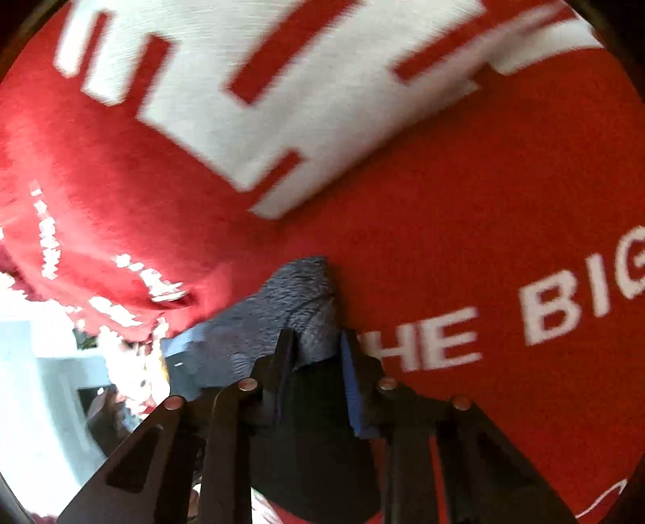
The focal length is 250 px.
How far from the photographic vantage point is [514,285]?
3.39 inches

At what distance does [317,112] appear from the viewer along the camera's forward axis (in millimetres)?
103

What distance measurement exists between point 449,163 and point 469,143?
1.7 centimetres

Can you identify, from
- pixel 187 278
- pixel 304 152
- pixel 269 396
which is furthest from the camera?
pixel 187 278

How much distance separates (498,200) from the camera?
0.304 feet

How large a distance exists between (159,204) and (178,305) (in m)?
0.32

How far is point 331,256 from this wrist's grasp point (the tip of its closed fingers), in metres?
0.06

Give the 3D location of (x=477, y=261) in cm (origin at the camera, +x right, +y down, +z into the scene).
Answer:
(7.6, -0.6, 10.1)

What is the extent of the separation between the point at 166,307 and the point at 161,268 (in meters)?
0.22

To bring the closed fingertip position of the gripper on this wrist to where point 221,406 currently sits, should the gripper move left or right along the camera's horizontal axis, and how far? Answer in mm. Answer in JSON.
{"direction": "left", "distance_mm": 31}

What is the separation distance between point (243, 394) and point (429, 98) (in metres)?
0.15

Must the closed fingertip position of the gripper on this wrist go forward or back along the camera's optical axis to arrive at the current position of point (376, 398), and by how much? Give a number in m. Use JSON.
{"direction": "back", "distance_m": 0.057}

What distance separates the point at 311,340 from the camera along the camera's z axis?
12.7cm

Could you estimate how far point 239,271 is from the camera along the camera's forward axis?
0.27m

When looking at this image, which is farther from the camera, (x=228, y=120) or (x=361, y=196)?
(x=361, y=196)

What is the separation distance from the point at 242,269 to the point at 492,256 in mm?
238

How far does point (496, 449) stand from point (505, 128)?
14.2 centimetres

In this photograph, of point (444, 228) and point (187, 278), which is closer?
point (444, 228)

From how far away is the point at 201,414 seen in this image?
2.63 inches

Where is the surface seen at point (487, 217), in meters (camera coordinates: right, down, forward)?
(0.081, -0.027, 0.097)

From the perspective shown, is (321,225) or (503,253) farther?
(321,225)

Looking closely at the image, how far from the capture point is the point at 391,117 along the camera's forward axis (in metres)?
0.10

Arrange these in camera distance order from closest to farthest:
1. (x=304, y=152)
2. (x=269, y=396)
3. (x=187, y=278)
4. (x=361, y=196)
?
1. (x=269, y=396)
2. (x=304, y=152)
3. (x=361, y=196)
4. (x=187, y=278)

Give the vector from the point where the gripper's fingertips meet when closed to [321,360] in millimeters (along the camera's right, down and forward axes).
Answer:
(1, 9, -5)

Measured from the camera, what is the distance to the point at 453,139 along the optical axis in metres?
0.11

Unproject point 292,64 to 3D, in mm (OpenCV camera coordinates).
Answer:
(-11, -91, 79)

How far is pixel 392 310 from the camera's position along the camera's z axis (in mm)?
133
